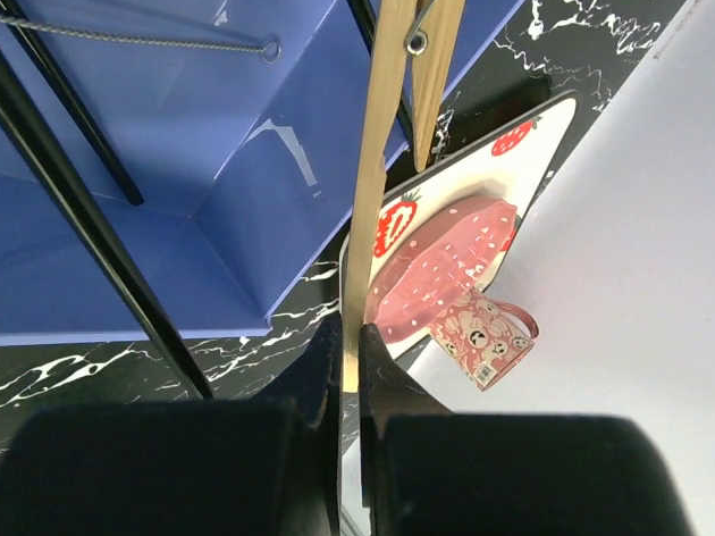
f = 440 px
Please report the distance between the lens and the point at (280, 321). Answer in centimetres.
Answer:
35.2 centimeters
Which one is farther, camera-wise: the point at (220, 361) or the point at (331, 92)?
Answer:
the point at (220, 361)
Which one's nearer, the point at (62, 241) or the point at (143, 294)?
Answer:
the point at (143, 294)
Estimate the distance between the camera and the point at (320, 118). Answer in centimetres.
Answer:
18.0 centimeters
